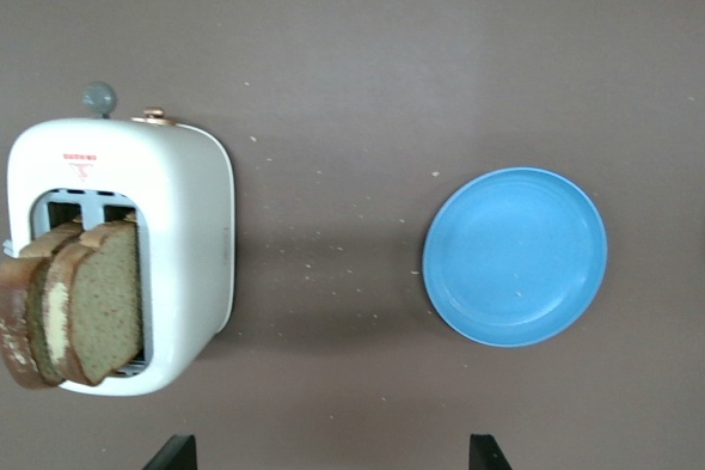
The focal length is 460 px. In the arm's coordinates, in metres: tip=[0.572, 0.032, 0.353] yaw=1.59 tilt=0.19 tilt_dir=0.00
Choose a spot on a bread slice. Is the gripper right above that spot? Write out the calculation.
Bread slice: pixel (92, 303)
Spot straight below the gripper: (354, 236)
Gap right in the picture ≈ -0.174 m
Gap up in the picture ≈ 0.001 m
Picture right, in the arm's axes = (cos(yaw), sin(yaw)) = (cos(1.59), sin(1.59)) = (-0.019, 1.000)
Picture up, in the arm's axes = (-sin(yaw), cos(yaw)) = (-1.000, -0.019)
Move = gap right · picture right + gap up · picture up = -0.174 · (-0.019, 1.000) + 0.001 · (-1.000, -0.019) = (0.002, -0.174) m
Goal = tip + move = (0.572, 0.032) + (0.002, -0.174) = (0.574, -0.142) m
Distance to move = √(0.002² + (-0.174)²) = 0.174 m
Lined up (within 0.02 m)? 0.174 ≥ 0.02, so no
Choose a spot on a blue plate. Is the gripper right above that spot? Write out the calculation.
Blue plate: pixel (515, 249)
Spot straight below the gripper: (354, 236)
Gap right in the picture ≈ 0.178 m
Gap up in the picture ≈ -0.017 m
Picture right, in the arm's axes = (cos(yaw), sin(yaw)) = (cos(1.59), sin(1.59)) = (-0.019, 1.000)
Picture up, in the arm's axes = (-sin(yaw), cos(yaw)) = (-1.000, -0.019)
Move = gap right · picture right + gap up · picture up = 0.178 · (-0.019, 1.000) + (-0.017) · (-1.000, -0.019) = (0.014, 0.178) m
Goal = tip + move = (0.572, 0.032) + (0.014, 0.178) = (0.586, 0.210) m
Distance to move = √(0.014² + 0.178²) = 0.179 m
Lined up (within 0.02 m)? 0.179 ≥ 0.02, so no
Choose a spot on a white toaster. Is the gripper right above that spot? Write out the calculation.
White toaster: pixel (98, 169)
Spot straight below the gripper: (354, 236)
Gap right in the picture ≈ -0.181 m
Gap up in the picture ≈ 0.087 m
Picture right, in the arm's axes = (cos(yaw), sin(yaw)) = (cos(1.59), sin(1.59)) = (-0.019, 1.000)
Picture up, in the arm's axes = (-sin(yaw), cos(yaw)) = (-1.000, -0.019)
Move = gap right · picture right + gap up · picture up = -0.181 · (-0.019, 1.000) + 0.087 · (-1.000, -0.019) = (-0.084, -0.183) m
Goal = tip + move = (0.572, 0.032) + (-0.084, -0.183) = (0.488, -0.151) m
Distance to move = √((-0.084)² + (-0.183)²) = 0.201 m
Lined up (within 0.02 m)? 0.201 ≥ 0.02, so no
